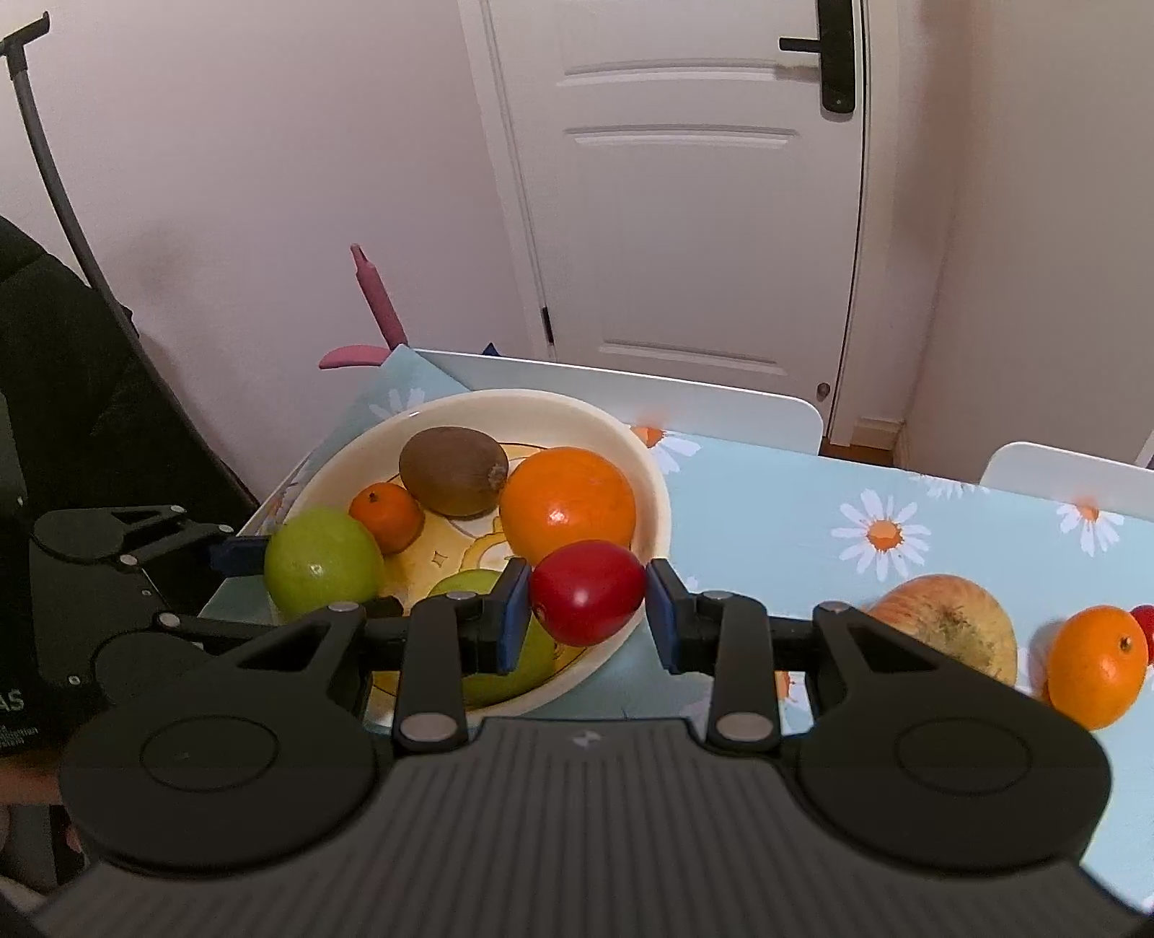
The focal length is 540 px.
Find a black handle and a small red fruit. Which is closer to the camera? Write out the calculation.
Black handle: at (837, 51), depth ≈ 68.6 cm
Small red fruit: at (588, 591), depth ≈ 12.6 cm
Comparison: 12.6 < 68.6
Closer: small red fruit
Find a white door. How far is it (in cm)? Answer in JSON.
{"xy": [686, 180], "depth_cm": 100.9}
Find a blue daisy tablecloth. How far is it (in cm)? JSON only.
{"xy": [829, 497], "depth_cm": 26.5}
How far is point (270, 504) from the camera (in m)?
0.26
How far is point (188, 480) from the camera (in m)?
0.47
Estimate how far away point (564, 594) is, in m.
0.13
